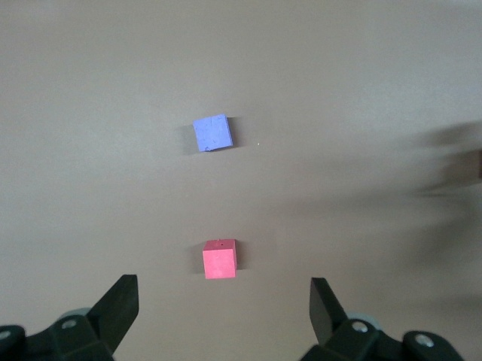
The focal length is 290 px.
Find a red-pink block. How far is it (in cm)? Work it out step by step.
Pixel: (220, 259)
Endpoints: (218, 240), (220, 278)
Size in the image = √((220 − 218)² + (278 − 240)²) = 38 px
Real size ≈ 7.6 cm
Depth = focal length × real size / size in the image = 290 × 7.6 / 38 = 58.0 cm
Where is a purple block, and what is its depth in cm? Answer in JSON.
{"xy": [212, 134], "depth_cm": 54.5}
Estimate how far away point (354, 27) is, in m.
0.564
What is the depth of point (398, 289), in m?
0.630
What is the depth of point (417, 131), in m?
0.587
